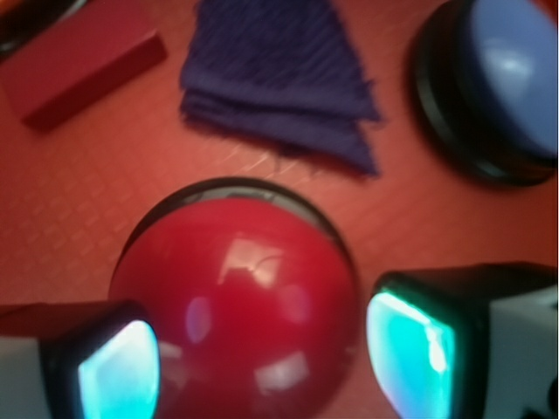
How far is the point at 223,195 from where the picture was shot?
82 mm

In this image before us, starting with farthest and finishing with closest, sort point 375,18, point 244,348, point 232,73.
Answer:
point 375,18, point 232,73, point 244,348

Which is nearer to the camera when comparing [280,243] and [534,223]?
[280,243]

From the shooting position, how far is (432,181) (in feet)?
0.371

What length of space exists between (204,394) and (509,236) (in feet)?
0.430

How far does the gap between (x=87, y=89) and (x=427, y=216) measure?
13.7 centimetres

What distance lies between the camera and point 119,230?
10.6 cm

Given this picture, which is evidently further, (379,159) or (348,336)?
(379,159)

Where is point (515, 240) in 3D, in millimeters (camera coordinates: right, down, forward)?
(106, 11, 114)

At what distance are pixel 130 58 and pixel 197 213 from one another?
0.222ft

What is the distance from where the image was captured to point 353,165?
0.337 feet

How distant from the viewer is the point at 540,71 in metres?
0.084

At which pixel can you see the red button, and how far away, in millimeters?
(237, 297), 72 millimeters

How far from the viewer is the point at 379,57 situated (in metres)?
0.115

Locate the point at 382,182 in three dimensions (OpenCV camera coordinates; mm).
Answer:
(46, -12, 112)

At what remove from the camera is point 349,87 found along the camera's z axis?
9.6 centimetres

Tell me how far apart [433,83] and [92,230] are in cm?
13.8

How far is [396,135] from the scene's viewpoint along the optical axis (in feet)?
0.372
